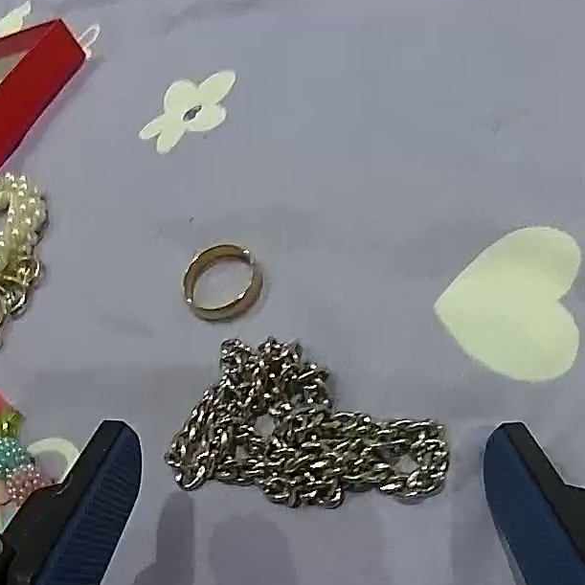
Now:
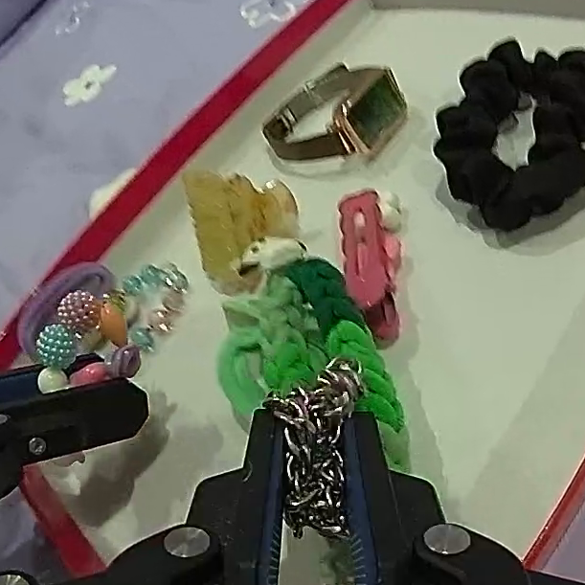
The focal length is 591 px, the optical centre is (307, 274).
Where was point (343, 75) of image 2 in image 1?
out of view
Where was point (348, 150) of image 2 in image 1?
out of view
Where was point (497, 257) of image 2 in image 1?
out of view
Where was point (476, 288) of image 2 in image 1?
out of view
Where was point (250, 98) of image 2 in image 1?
out of view
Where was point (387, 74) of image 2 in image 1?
out of view
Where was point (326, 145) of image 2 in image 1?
out of view
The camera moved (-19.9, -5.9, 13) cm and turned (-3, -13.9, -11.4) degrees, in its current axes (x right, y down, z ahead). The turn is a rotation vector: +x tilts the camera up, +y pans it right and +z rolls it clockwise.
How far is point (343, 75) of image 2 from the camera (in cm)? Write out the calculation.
Same point in image 1: out of view, so can't triangulate
Estimated depth ≈ 25.7 cm
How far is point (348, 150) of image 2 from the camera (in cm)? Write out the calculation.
Same point in image 1: out of view, so can't triangulate
Estimated depth ≈ 22.1 cm
